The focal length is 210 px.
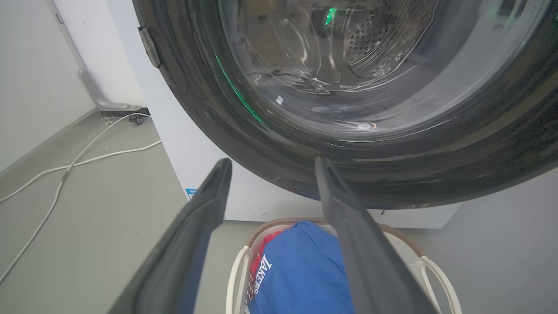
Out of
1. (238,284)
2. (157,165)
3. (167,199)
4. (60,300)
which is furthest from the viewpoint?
(157,165)

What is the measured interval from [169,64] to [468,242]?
724 millimetres

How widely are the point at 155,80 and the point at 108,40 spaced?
79.2cm

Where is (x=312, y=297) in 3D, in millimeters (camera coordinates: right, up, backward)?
(52, -223, -322)

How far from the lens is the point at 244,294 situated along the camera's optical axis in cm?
32.9

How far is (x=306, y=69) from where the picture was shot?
1.096 ft

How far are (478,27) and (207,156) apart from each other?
448mm

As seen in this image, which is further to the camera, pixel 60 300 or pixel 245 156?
pixel 60 300

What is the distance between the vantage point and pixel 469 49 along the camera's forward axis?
0.27 metres

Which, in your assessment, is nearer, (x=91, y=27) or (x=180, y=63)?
(x=180, y=63)

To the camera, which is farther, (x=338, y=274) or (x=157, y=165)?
(x=157, y=165)

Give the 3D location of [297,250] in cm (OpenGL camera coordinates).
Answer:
(3.3, -16.5, -35.4)

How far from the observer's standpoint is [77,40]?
2.724ft

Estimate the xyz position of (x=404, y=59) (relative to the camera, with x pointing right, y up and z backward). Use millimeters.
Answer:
(185, 134, -307)

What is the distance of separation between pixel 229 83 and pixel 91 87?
1032 mm

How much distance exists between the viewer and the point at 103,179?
2.355ft

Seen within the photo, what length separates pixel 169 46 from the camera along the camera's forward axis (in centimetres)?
25.6

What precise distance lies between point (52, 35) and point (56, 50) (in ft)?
0.19

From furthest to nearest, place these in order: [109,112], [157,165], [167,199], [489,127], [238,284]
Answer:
[109,112] > [157,165] > [167,199] > [238,284] > [489,127]

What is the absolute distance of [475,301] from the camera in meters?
0.40

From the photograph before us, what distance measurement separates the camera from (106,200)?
25.46 inches

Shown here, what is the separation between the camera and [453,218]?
21.76 inches

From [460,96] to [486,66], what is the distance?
0.05m
